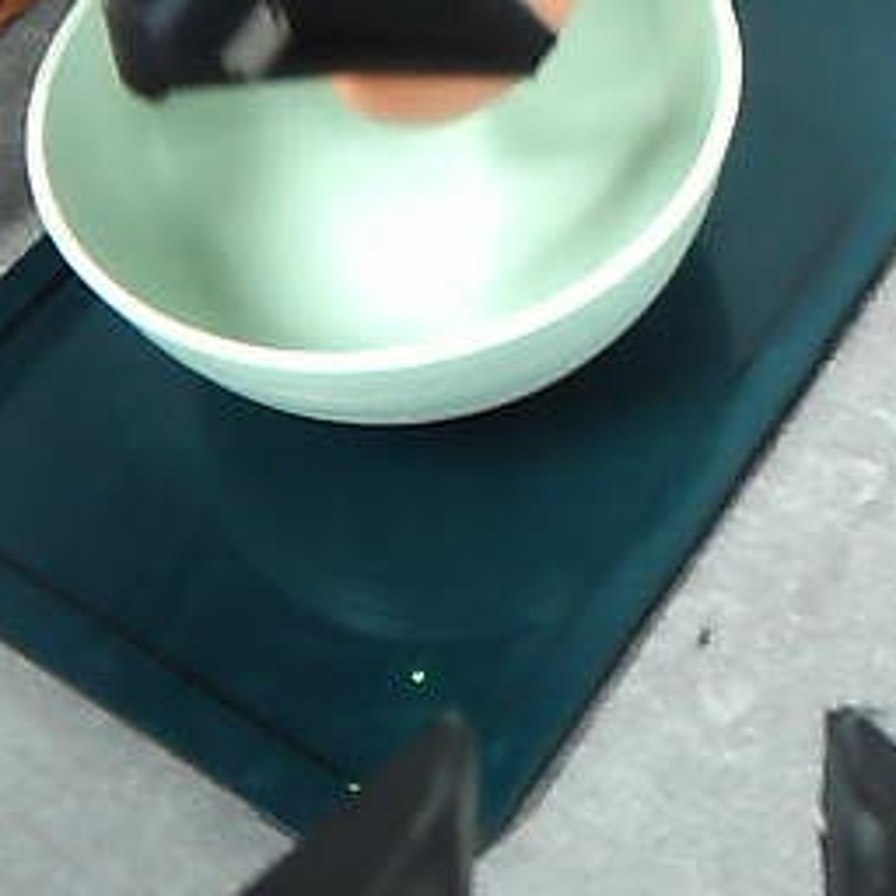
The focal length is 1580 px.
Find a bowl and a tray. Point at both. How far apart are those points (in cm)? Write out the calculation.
Bowl: at (344, 267), depth ≈ 33.9 cm
Tray: at (267, 586), depth ≈ 30.9 cm
Offset in the image plane ≈ 6.5 cm
Depth offset = 33.9 − 30.9 = 3.0 cm
Distance = √(offset in the image plane² + depth offset²) = √(6.5² + 3.0²) = 7.2 cm
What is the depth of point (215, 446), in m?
0.327
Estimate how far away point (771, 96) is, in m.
0.368
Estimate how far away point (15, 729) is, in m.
0.300
